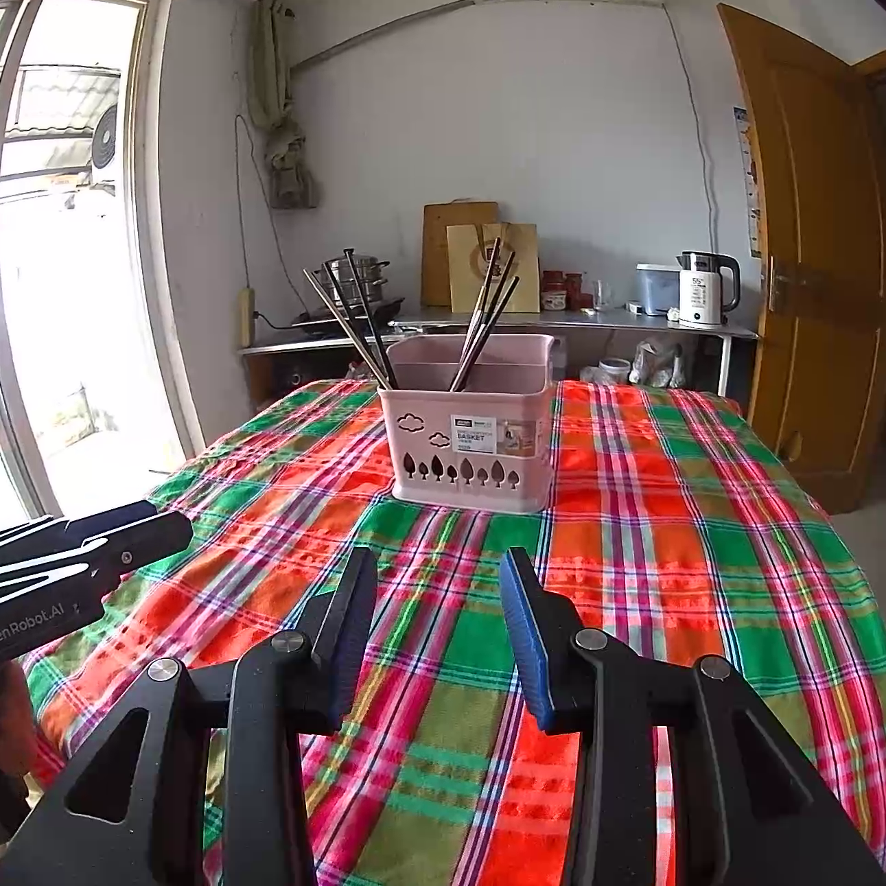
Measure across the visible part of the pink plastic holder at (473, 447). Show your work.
True span ≈ 14.6 cm
Opposite edges: (385, 423), (551, 423)
Apparent span = 551 - 385 = 166 px
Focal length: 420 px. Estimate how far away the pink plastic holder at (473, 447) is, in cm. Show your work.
Depth = focal length · true span / apparent span = 420 · 14.6 / 166 = 36.9 cm
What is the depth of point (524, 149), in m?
1.336
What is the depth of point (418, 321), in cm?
132.2
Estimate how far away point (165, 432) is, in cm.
139.3
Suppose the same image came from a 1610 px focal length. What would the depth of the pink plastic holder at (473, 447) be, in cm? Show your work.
Depth = focal length · true span / apparent span = 1610 · 14.6 / 166 = 141.6 cm
